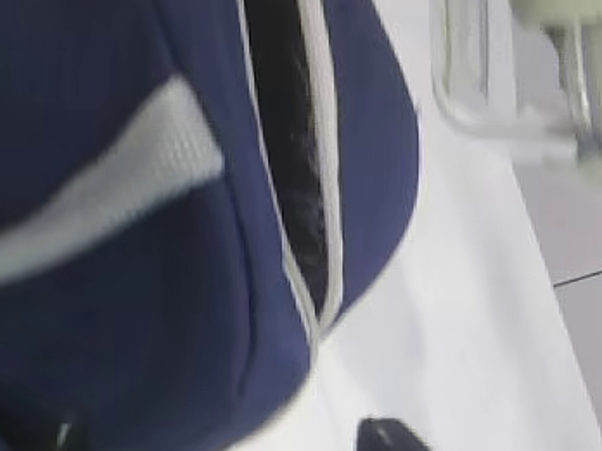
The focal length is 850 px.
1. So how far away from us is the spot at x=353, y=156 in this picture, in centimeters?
22.7 cm.
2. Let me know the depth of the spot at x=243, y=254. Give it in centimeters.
16.4 cm.
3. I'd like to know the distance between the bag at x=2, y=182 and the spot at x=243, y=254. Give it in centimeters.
5.6 cm.
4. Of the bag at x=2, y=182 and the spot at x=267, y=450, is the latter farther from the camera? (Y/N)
Y.
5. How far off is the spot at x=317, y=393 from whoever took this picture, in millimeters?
544 mm.
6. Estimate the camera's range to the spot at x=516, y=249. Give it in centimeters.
89.4 cm.
